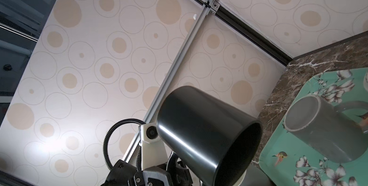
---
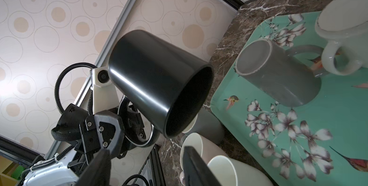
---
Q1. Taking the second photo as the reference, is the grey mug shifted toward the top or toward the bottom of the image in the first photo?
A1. toward the bottom

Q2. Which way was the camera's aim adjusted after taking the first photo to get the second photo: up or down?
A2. down

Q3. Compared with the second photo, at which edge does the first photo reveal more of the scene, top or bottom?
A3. top

